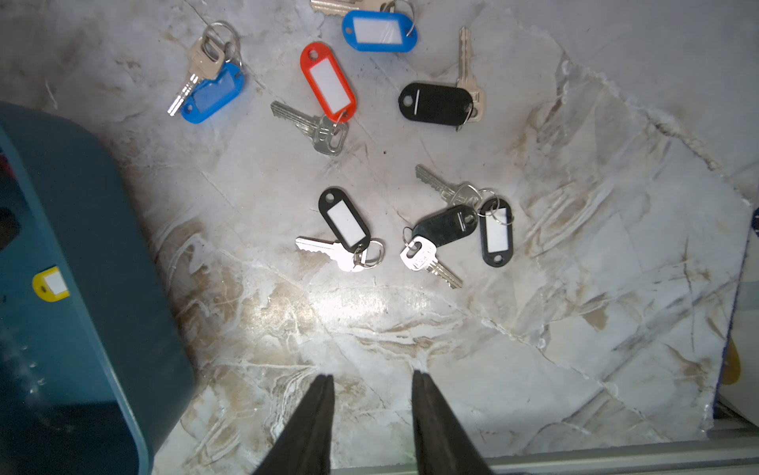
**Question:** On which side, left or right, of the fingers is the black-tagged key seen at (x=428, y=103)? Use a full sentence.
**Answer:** To line up with the black-tagged key seen at (x=428, y=103), the gripper must shift right.

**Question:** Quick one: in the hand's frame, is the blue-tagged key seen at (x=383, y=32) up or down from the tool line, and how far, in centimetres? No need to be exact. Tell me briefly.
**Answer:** Move the gripper 12 cm up.

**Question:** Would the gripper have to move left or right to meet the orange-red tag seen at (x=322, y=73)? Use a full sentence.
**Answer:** The side of the gripper that the orange-red tag seen at (x=322, y=73) is on is the left.

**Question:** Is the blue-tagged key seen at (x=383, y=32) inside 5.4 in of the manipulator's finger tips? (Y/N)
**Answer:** N.

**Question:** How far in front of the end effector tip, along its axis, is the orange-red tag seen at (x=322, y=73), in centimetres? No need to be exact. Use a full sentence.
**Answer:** The remaining forward travel before the fingers are even with the orange-red tag seen at (x=322, y=73) is 13 cm.

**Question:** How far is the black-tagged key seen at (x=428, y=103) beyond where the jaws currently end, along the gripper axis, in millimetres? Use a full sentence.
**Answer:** The forward distance from the fingertips along the gripper's pointing direction to the black-tagged key seen at (x=428, y=103) is 130 mm.

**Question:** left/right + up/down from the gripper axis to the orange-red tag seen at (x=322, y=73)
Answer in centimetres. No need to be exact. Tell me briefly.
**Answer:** Go 3 cm to the left and 10 cm up.

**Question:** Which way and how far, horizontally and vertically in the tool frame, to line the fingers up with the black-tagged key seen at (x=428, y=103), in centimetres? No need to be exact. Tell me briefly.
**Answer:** Go 3 cm to the right and 8 cm up.

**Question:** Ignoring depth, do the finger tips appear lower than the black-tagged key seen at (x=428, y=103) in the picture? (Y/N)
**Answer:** Y.

